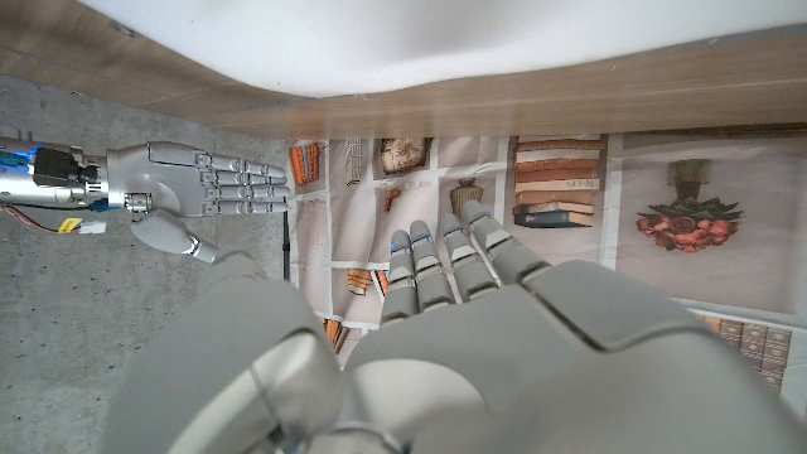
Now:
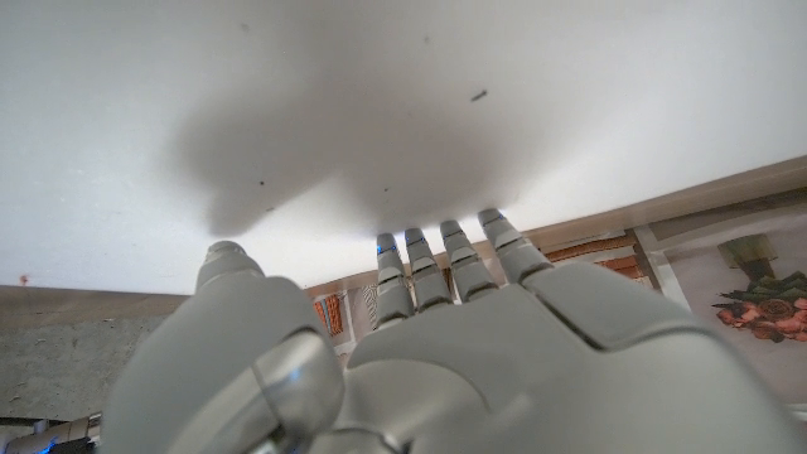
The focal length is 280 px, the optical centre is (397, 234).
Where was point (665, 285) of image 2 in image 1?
[608, 189]
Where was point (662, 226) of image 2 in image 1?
[633, 137]
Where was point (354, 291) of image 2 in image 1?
[336, 143]
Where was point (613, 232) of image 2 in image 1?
[589, 135]
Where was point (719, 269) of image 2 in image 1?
[658, 184]
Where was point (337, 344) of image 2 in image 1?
[312, 190]
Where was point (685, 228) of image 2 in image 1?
[651, 143]
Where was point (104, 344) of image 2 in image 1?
[75, 118]
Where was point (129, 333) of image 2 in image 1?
[101, 115]
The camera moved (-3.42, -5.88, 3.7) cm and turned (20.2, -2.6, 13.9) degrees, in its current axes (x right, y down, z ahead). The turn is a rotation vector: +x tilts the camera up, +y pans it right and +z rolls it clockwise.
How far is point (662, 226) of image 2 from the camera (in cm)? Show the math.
In image 1: (633, 137)
Lens distortion: small, but non-square pixels can throw off triangulation
Estimated depth: about 42.0 cm
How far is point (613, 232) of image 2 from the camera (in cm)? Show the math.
In image 1: (589, 135)
Lens distortion: small, but non-square pixels can throw off triangulation
Estimated depth: about 45.8 cm
